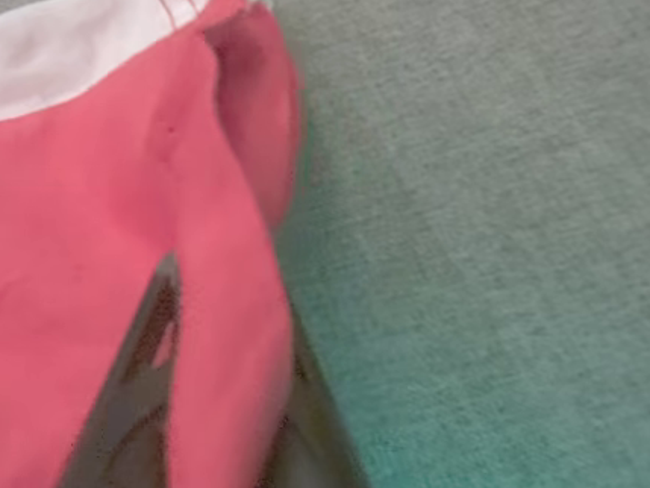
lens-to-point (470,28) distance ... 169 mm
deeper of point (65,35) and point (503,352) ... point (65,35)
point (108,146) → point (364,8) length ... 72 mm
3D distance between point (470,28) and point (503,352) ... 75 mm
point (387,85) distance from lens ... 162 mm
